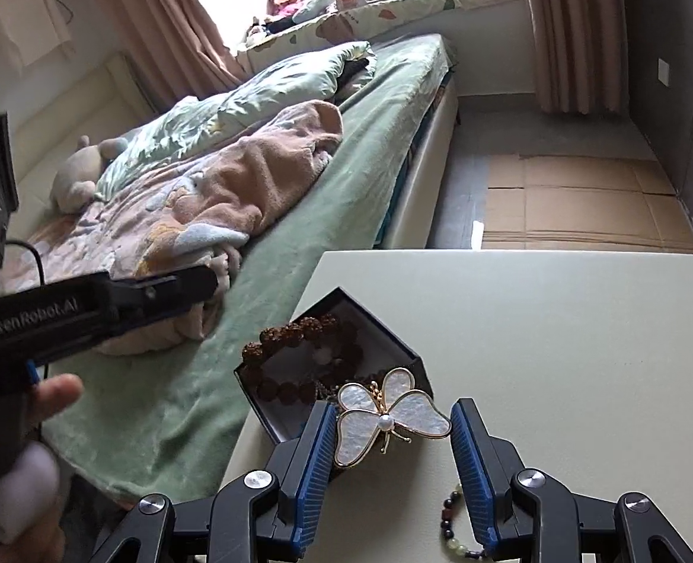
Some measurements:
Input: Hey, which is nearer the camera, the spot at x=604, y=406 or the pearly white butterfly brooch?
Output: The pearly white butterfly brooch
Input: How far from the camera would you say the spot at x=689, y=434 is? Roughly is fine. Write numbers in words.
Output: Sixteen centimetres
Input: Between the bed @ x=249, y=290 and the spot at x=538, y=349, what's closest to the camera?
Output: The spot at x=538, y=349
Input: Which sits in front relative to the camera, the spot at x=683, y=182 or the spot at x=601, y=170?
Output: The spot at x=683, y=182
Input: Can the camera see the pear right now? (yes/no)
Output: No
